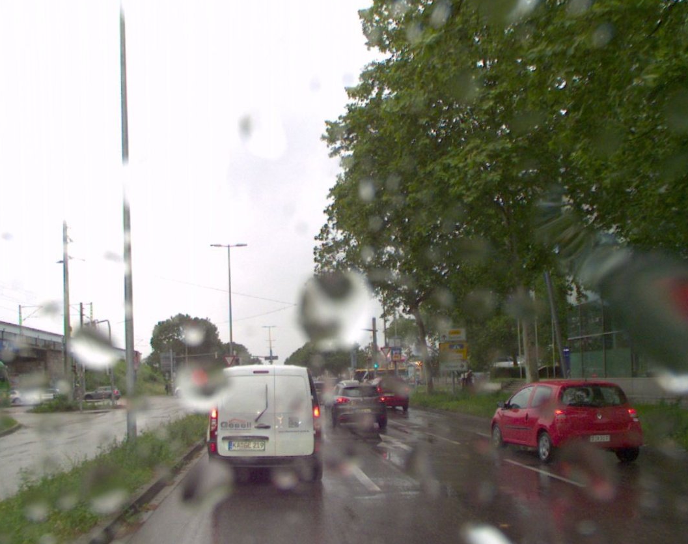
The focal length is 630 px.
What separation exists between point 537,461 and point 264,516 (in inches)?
212

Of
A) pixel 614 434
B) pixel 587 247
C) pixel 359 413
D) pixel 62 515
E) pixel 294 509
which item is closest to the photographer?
pixel 62 515

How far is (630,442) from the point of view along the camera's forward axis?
36.4 feet

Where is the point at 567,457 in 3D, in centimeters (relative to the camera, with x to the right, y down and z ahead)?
(379, 320, 1118)

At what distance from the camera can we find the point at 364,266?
1473 inches

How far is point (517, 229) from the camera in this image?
816 inches

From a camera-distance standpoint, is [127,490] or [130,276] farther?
[130,276]

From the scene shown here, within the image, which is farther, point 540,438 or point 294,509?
point 540,438

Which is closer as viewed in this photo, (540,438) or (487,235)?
(540,438)

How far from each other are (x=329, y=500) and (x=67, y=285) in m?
38.0

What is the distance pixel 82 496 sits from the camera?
6.32 m

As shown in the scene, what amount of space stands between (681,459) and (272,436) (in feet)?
25.6

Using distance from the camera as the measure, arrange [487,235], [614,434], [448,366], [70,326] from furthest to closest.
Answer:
[70,326], [448,366], [487,235], [614,434]

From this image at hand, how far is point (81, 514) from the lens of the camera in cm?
562

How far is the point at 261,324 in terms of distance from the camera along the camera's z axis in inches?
351

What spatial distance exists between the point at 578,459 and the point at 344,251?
1109 inches

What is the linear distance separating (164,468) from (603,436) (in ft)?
24.1

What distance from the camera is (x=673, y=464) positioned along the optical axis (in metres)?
12.7

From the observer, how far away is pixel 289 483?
8.52 meters

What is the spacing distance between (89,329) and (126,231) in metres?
41.0

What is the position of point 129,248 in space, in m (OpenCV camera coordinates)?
(-3.96, -0.42, 11.27)

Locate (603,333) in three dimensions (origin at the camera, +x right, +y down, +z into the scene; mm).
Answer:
(14138, 3616, 37490)

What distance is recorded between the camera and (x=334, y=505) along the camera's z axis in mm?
8434
